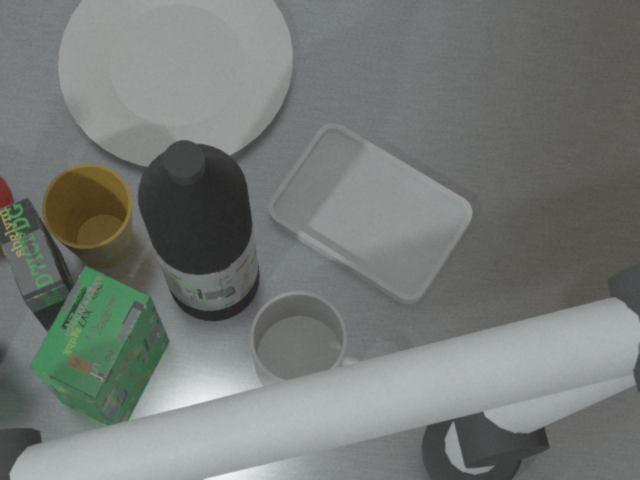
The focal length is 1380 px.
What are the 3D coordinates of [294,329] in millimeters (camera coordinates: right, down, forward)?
(-24, 84, 1298)

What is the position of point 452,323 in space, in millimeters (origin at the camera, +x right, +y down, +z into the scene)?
(126, 79, 1305)

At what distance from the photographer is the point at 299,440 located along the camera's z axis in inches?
36.21

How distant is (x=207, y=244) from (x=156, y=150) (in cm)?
28.6

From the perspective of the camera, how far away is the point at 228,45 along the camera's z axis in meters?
1.389

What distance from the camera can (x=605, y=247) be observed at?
1328 mm

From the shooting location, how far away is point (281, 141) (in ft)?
4.467

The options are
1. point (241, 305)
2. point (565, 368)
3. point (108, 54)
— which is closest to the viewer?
point (565, 368)

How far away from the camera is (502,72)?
138.5 cm

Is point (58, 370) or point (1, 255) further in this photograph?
point (1, 255)

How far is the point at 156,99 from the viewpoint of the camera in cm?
137.1

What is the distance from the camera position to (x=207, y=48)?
1.388 metres

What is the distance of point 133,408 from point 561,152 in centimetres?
48.4

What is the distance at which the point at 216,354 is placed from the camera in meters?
1.295

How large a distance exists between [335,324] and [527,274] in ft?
0.653

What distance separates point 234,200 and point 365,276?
0.258 meters
